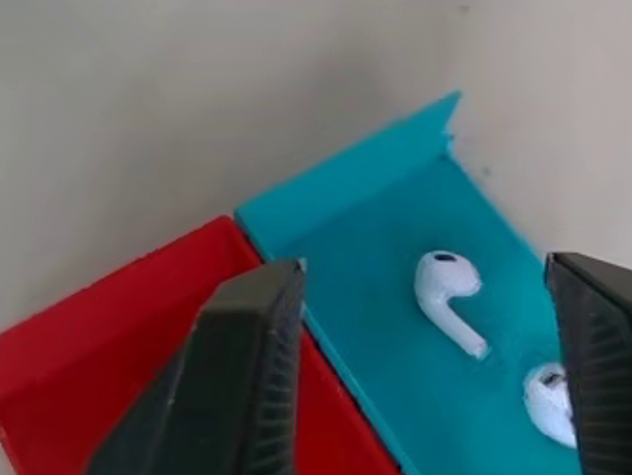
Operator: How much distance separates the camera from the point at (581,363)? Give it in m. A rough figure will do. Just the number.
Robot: 0.08
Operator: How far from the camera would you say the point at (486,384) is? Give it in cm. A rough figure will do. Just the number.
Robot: 19
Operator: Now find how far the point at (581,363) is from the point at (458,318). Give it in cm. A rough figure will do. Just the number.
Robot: 11
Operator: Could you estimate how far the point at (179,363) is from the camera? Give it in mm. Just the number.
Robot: 71
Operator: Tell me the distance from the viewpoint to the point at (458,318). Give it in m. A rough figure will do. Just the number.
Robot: 0.20
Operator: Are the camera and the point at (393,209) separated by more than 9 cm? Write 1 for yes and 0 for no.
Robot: 1
